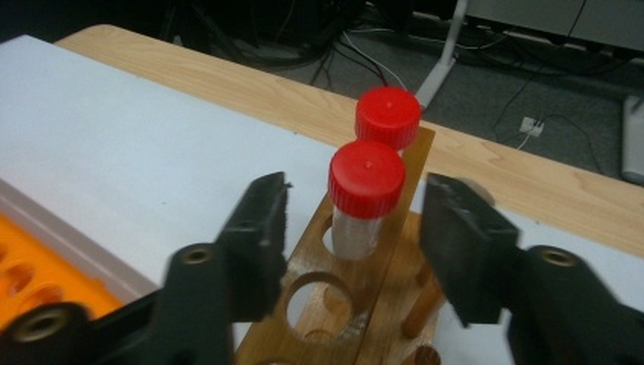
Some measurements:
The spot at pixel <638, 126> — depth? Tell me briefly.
119.3 centimeters.
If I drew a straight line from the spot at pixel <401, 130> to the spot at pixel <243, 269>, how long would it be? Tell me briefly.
Roughly 6.1 centimeters.
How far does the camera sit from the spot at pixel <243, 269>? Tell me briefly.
The depth is 7.4 centimeters.
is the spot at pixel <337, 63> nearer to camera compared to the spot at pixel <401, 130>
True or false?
False
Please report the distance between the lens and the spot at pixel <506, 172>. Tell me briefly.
Close to 28.8 centimeters.
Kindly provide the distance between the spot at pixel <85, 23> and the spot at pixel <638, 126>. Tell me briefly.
About 195.1 centimeters, straight-line.
